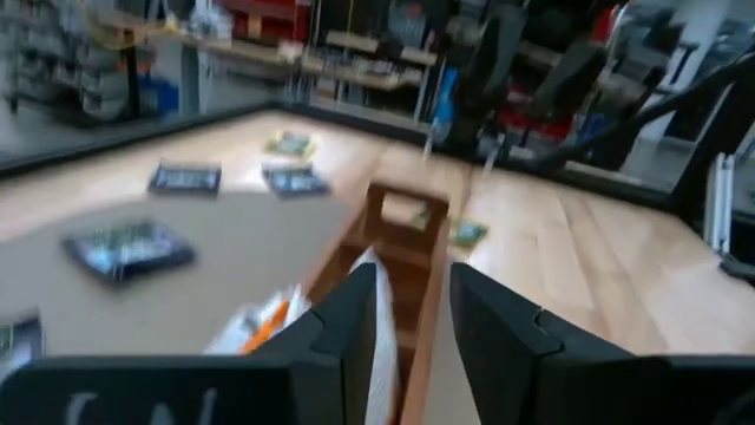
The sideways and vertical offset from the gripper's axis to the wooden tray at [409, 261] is 0.9 centimetres to the right and 6.0 centimetres down.
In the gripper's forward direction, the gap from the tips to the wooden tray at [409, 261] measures 13.2 centimetres.
